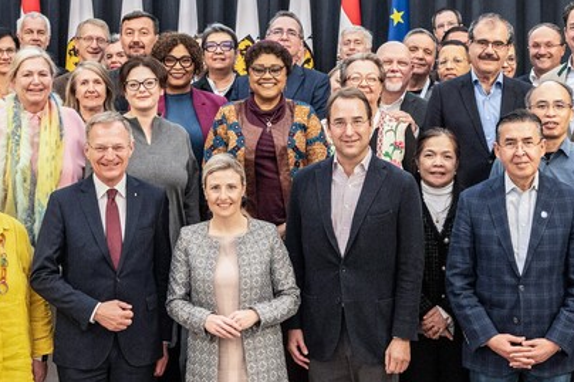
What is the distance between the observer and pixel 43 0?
745 cm

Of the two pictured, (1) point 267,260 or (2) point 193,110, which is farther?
(2) point 193,110

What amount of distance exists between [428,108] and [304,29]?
2.95 metres

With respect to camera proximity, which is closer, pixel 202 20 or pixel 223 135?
pixel 223 135

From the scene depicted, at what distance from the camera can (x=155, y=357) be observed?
3.50 meters

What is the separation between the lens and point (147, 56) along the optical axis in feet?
13.1

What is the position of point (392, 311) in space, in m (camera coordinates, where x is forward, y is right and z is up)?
(3.57, 0.34, -0.39)

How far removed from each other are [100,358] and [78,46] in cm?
216

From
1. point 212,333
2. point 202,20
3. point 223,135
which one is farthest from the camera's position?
point 202,20

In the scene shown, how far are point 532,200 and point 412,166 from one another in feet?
2.54

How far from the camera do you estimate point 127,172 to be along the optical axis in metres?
3.79

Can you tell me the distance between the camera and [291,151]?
399cm

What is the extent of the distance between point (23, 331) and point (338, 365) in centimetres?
103

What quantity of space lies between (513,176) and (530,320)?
17.7 inches

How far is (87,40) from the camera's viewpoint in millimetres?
5086

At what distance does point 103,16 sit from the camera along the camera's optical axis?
751 cm

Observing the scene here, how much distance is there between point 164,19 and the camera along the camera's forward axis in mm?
7609

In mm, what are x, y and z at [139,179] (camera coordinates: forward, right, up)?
(3641, -494, 38)

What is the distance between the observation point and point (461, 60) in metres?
4.84

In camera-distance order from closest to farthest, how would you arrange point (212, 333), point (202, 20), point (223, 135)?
point (212, 333) < point (223, 135) < point (202, 20)

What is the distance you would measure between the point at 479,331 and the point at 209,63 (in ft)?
5.77

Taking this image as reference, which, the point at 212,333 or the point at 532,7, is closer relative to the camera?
the point at 212,333

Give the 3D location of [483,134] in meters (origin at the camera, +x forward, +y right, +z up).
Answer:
(4.25, 0.74, 0.21)
